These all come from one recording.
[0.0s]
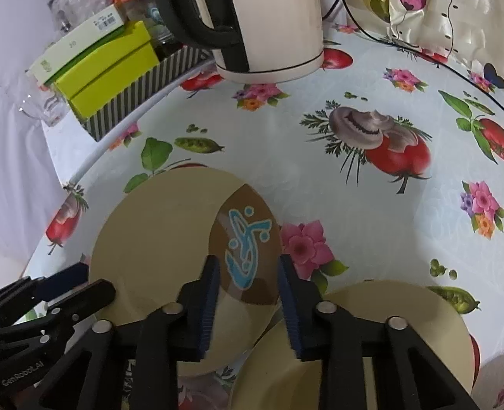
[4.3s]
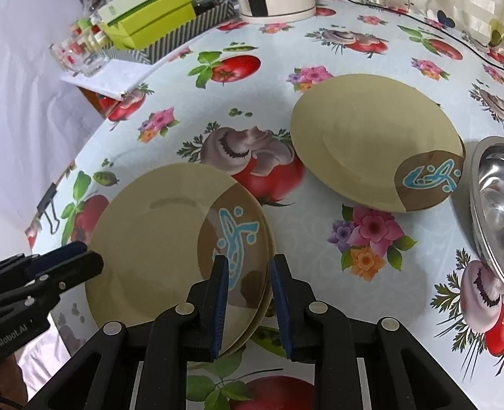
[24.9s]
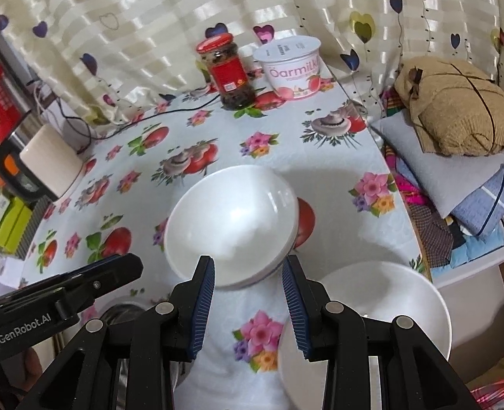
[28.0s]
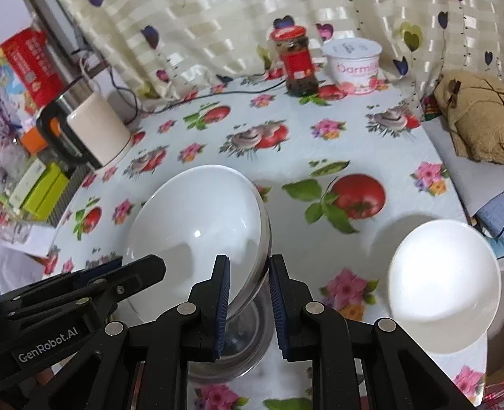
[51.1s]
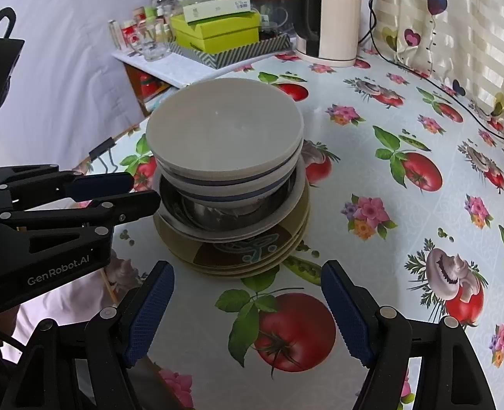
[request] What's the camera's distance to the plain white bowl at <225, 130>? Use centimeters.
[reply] 15.5 centimeters
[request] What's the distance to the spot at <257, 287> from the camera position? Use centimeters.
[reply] 19.5 centimeters
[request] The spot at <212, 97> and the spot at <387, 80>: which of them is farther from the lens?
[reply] the spot at <387, 80>
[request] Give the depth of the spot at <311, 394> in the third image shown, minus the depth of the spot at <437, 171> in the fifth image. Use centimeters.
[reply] -13.8 centimeters
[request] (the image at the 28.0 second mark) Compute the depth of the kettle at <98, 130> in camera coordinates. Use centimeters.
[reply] 45.2 centimeters
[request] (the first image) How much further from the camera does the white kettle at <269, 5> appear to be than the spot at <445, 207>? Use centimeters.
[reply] 2.9 centimeters
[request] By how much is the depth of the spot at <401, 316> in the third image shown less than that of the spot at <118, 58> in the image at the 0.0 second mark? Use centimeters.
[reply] 17.6 centimeters
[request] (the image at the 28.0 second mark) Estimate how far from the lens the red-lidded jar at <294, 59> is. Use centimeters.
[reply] 35.6 centimeters
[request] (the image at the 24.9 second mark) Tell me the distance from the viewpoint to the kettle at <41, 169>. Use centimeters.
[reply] 39.2 centimeters
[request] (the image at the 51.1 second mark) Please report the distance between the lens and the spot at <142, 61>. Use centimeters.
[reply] 56.8 centimeters
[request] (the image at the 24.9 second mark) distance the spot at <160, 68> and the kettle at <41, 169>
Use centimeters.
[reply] 37.2 centimeters
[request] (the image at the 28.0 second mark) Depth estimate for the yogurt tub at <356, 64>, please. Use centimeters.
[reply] 32.2 centimeters
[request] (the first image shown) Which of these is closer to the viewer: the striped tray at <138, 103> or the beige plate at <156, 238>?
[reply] the beige plate
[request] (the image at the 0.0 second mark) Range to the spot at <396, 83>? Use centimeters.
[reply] 21.2 centimeters
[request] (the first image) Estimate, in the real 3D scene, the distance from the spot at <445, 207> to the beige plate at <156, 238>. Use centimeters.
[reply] 21.7 centimeters
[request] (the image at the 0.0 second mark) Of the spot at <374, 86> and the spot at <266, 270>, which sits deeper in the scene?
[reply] the spot at <374, 86>
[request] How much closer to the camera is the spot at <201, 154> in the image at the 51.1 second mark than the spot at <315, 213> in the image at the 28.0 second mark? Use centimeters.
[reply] 13.1 centimeters
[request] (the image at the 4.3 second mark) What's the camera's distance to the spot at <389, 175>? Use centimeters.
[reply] 14.8 centimeters
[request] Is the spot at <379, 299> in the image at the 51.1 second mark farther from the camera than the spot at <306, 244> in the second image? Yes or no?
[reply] yes
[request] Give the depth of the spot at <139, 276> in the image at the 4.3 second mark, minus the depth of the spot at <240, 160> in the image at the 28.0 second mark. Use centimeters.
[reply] -21.6 centimeters
